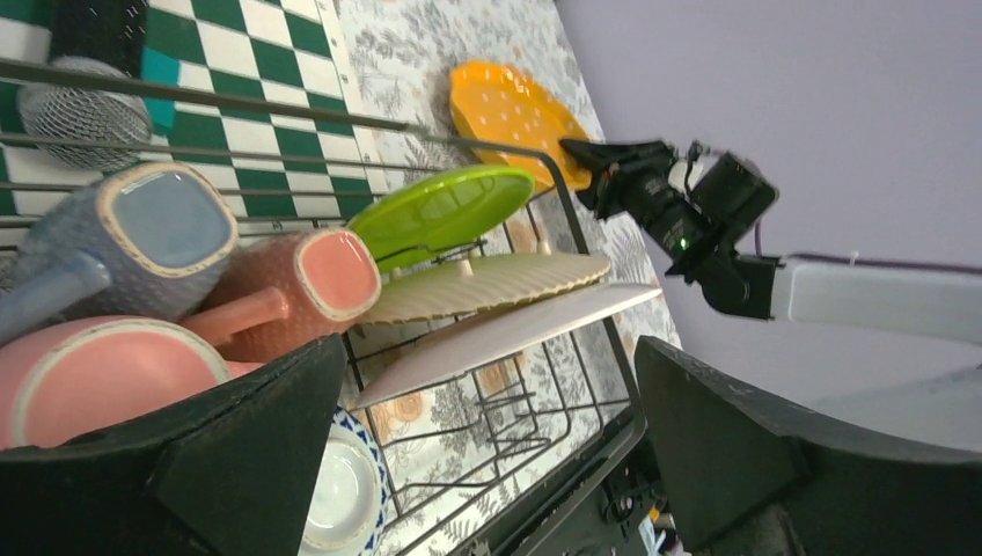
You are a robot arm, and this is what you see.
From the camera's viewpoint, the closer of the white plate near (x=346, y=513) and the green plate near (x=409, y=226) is the white plate.
